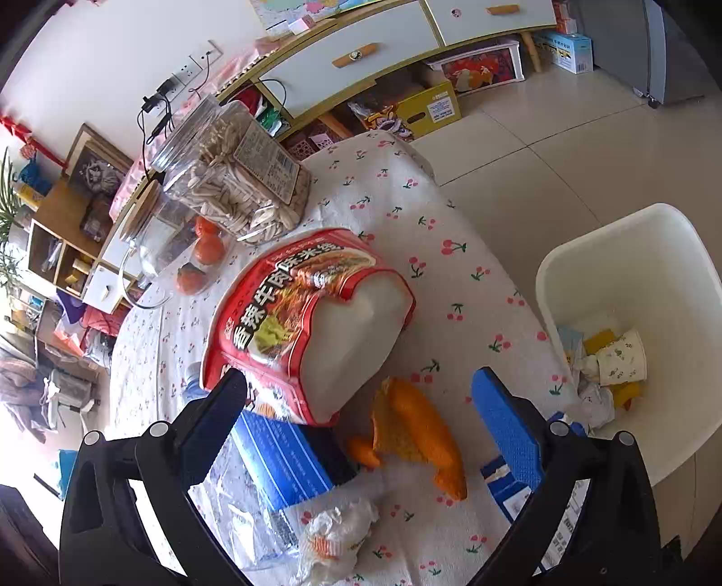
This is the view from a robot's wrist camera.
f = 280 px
Prompt: How far off is the spot at pixel column 141, row 216 from whoever took this picture? Reply in plain English.
Response: The camera is 226 mm from the spot at pixel column 141, row 216.

Prompt: Depth comparison between the spot at pixel column 412, row 502 and the spot at pixel column 186, row 164: which is farther? Reply in plain English.
Response: The spot at pixel column 186, row 164 sits farther back.

Prompt: Compute the depth of the spot at pixel column 290, row 201 in camera coordinates. Reply in plain English.
Response: Close to 251 mm.

Prompt: Between the spot at pixel column 531, row 279 and the spot at pixel column 141, row 216, how far is it? Reply in plain English.
Response: It's about 593 mm.

